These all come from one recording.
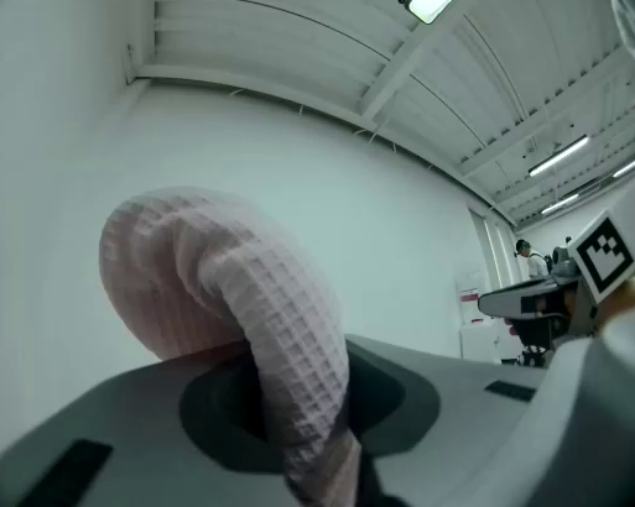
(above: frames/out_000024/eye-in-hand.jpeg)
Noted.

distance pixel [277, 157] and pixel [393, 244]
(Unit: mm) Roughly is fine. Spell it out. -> one thousand twenty-one millimetres
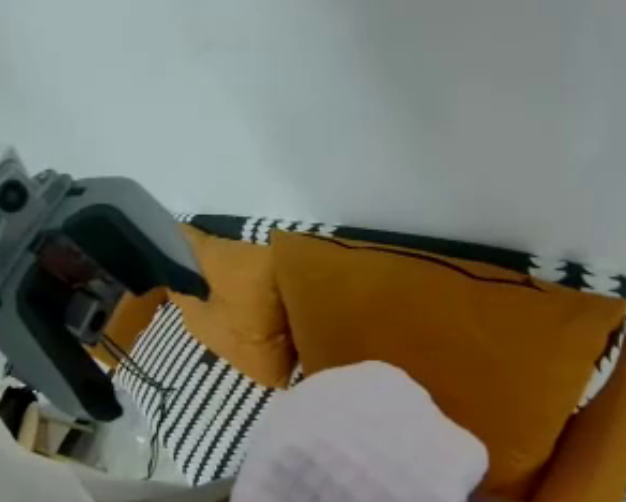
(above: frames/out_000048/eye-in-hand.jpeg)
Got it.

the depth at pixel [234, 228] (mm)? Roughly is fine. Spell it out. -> eight hundred eighty millimetres
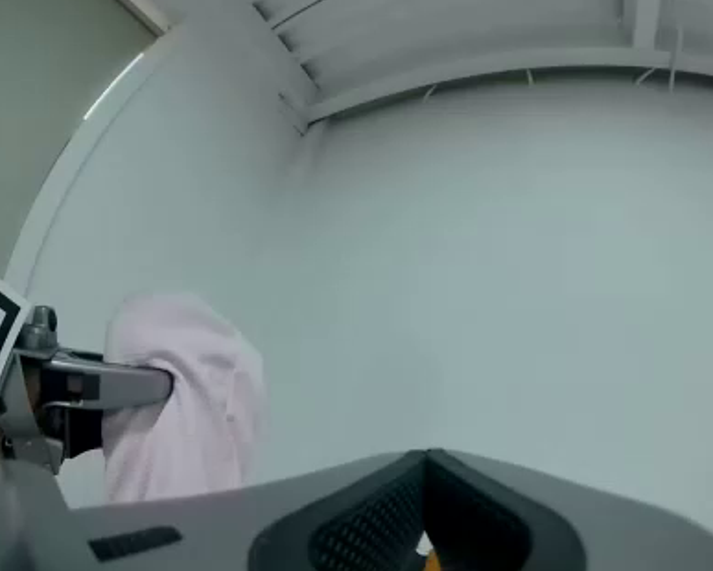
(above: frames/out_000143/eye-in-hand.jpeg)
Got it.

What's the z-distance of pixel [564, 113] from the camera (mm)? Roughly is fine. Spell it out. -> nine hundred sixty-four millimetres
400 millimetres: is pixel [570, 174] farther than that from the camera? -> yep
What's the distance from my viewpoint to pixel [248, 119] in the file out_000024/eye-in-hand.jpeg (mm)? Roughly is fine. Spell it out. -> one thousand one hundred eighteen millimetres
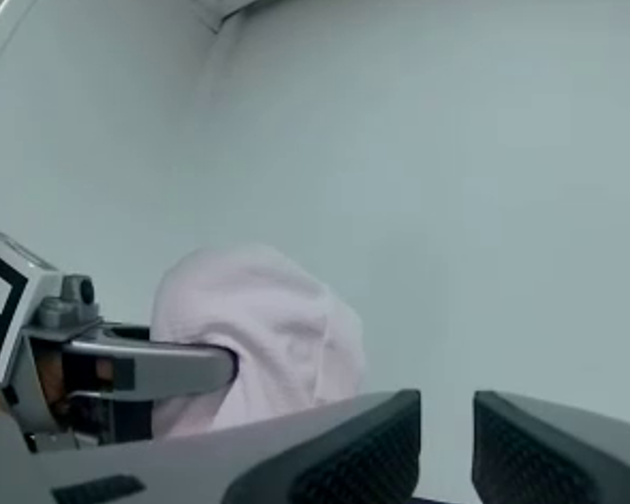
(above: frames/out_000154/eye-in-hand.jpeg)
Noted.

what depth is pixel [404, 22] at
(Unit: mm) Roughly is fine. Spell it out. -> one thousand seventy-five millimetres
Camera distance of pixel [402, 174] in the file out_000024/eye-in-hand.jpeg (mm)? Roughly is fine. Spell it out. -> one thousand seven hundred sixty-one millimetres
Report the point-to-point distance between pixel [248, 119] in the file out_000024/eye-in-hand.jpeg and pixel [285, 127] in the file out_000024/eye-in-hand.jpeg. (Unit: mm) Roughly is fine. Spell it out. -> two hundred ninety-one millimetres
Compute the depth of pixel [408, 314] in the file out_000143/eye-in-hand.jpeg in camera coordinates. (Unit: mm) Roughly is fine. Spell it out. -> nine hundred ninety-eight millimetres
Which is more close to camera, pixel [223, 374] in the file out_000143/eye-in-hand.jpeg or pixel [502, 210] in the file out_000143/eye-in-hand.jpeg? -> pixel [223, 374] in the file out_000143/eye-in-hand.jpeg
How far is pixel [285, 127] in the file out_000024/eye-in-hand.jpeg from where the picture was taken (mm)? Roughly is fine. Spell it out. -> one thousand two hundred forty-six millimetres
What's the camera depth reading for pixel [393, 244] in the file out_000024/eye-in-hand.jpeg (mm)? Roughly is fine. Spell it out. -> one thousand three hundred forty-six millimetres
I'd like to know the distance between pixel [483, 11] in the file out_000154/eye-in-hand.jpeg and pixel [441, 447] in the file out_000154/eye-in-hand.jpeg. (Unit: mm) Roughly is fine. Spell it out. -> one thousand four hundred seventeen millimetres
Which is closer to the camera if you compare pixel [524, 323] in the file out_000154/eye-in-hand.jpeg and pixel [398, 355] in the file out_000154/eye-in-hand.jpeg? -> pixel [524, 323] in the file out_000154/eye-in-hand.jpeg
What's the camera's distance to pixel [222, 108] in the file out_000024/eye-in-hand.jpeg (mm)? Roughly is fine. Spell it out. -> one thousand forty-nine millimetres
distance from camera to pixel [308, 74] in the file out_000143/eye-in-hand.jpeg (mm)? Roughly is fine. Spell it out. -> one thousand seven hundred five millimetres
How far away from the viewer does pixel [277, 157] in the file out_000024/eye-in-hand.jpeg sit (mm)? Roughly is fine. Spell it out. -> one thousand one hundred twenty-three millimetres
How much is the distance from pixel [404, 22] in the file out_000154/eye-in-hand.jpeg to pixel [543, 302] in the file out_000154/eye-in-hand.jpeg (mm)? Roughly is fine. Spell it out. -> one thousand one hundred fifty-five millimetres
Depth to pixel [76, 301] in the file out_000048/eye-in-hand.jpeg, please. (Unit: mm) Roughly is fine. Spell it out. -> one hundred eighty-four millimetres
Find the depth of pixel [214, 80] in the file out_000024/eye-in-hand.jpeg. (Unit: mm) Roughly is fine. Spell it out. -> nine hundred fifty-six millimetres
